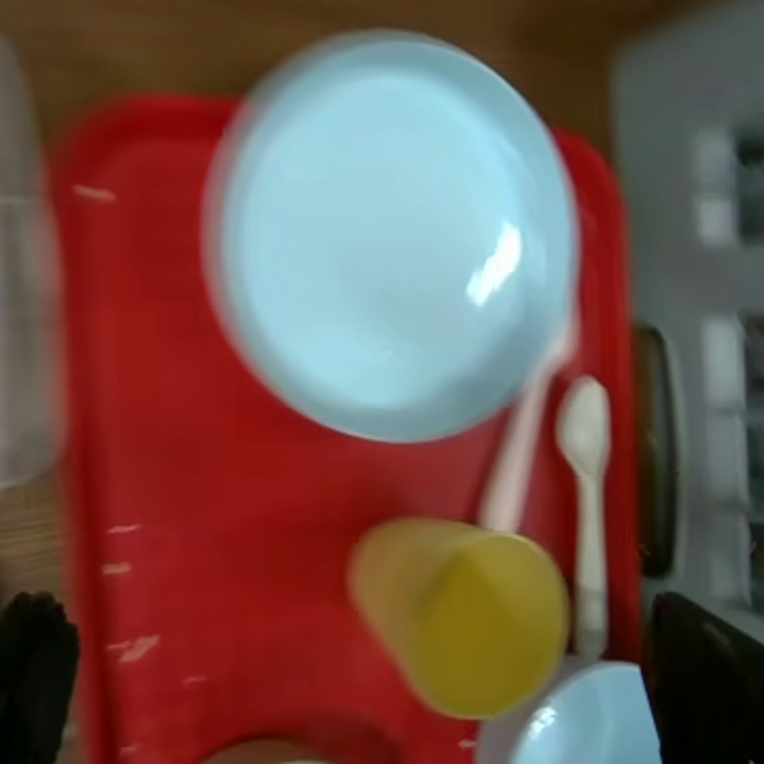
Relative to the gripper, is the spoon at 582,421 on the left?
No.
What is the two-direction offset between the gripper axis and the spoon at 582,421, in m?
0.124 m right, 0.115 m down.
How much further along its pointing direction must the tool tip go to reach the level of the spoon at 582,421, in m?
0.265 m.
